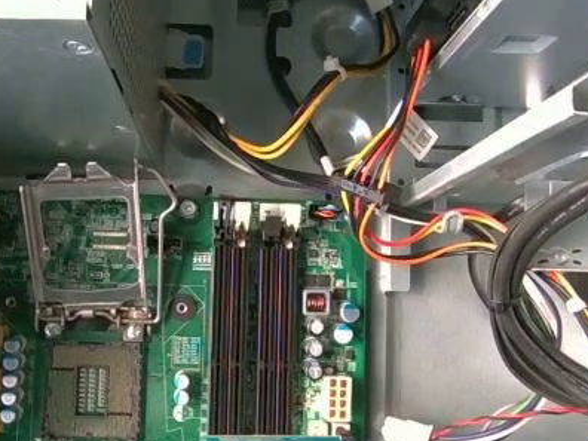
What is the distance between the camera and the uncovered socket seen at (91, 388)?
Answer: roughly 24.0 centimetres
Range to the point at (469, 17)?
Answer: roughly 21.2 centimetres
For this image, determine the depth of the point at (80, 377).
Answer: roughly 24.0 centimetres
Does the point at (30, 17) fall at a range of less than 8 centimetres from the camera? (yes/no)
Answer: no
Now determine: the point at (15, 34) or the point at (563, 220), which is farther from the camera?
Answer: the point at (563, 220)
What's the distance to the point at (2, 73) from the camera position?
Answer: roughly 14.6 centimetres
